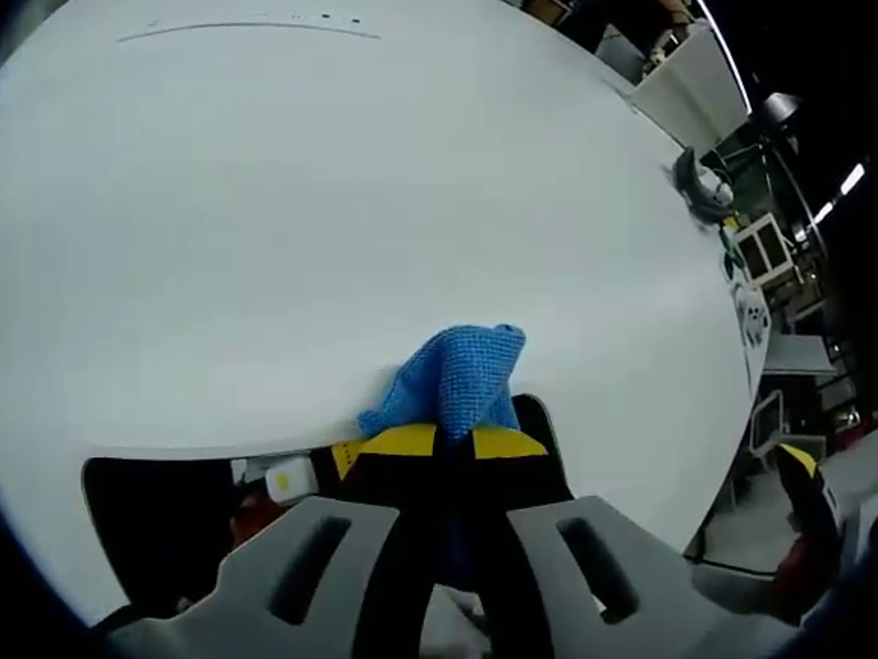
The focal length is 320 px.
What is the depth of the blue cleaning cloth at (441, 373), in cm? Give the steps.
Real size ≈ 3.7 cm
Opposite edges: (439, 424), (444, 329)
Apparent size = √((444 − 439)² + (424 − 329)²) = 95 px
Depth = focal length × real size / apparent size = 320 × 3.7 / 95 = 12.5 cm
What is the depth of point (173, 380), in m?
0.092
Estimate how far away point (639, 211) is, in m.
0.350
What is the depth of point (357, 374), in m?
0.131
